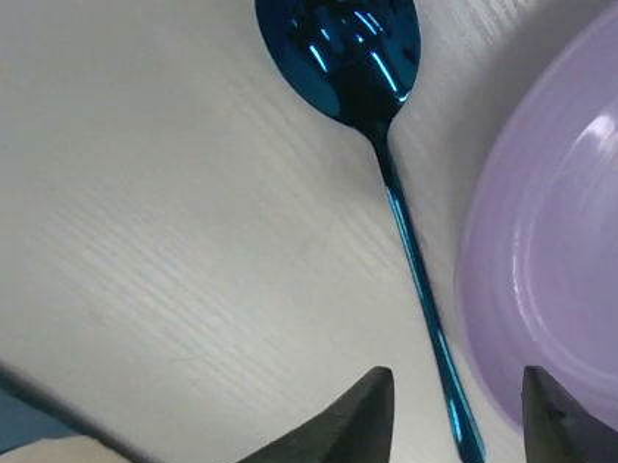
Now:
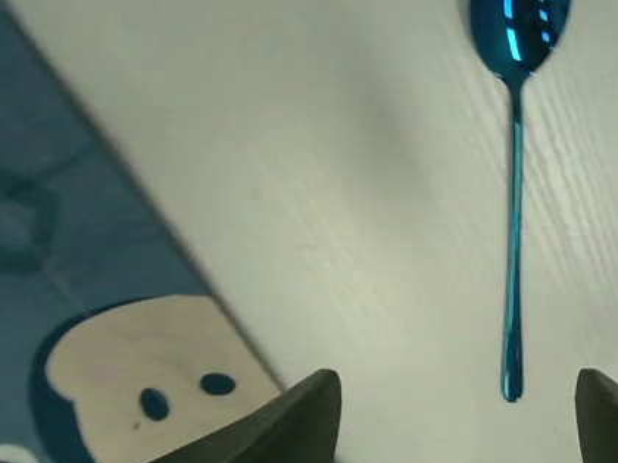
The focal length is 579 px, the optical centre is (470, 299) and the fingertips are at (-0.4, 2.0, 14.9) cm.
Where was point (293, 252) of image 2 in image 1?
[167, 368]
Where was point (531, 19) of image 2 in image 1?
[355, 67]
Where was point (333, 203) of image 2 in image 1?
[194, 310]
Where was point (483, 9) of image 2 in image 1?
[285, 64]
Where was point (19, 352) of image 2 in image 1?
out of view
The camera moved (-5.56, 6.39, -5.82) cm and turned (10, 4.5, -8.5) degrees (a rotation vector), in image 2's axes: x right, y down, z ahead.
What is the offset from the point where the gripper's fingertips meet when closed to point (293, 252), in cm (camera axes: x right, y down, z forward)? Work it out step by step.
Same point in image 1: (167, 368)
Lens distortion: small
Without the rotation = (167, 368) rotated by (-10, -4.5, 8.5) degrees = (80, 426)
Shift in x = 80 - 293 = -213 px
Pixels from centre = 80 - 470 = -390 px
Depth = (focal length * move right - pixels from centre * move ahead) / shift = (579 * (-5.56) - (-390) * (-5.82)) / (-213) = (-3219.24 - 2269.8) / (-213) = -5489.04 / (-213) = 25.8 cm
Right of the camera = (x - centre x) * depth / focal length = (293 - 470) * 25.8 / 579 = -7.9 cm
Down from the camera = (y - centre y) * depth / focal length = (252 - 299) * 25.8 / 579 = -2.1 cm
Offset = (right, down, depth) - fingertips = (-7.9, -2.1, 25.8) - (-0.4, 2.0, 14.9) = (-7.5, -4.1, 10.9) cm
Between the fingers? no
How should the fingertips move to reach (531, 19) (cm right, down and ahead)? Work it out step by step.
Same point in image 1: (355, 67)
Lens distortion: small
Without the rotation = (355, 67) rotated by (-10, -4.5, 8.5) degrees = (342, 158)
Shift in x = 342 - 531 = -189 px
Pixels from centre = 342 - 470 = -128 px
Depth = (focal length * move right - pixels from centre * move ahead) / shift = (579 * (-5.56) - (-128) * (-5.82)) / (-189) = (-3219.24 - 744.96) / (-189) = -3964.2 / (-189) = 21.0 cm
Right of the camera = (x - centre x) * depth / focal length = (531 - 470) * 21.0 / 579 = 2.2 cm
Down from the camera = (y - centre y) * depth / focal length = (19 - 299) * 21.0 / 579 = -10.2 cm
Offset = (right, down, depth) - fingertips = (2.2, -10.2, 21.0) - (-0.4, 2.0, 14.9) = (2.6, -12.2, 6.1) cm
Between the fingers? no
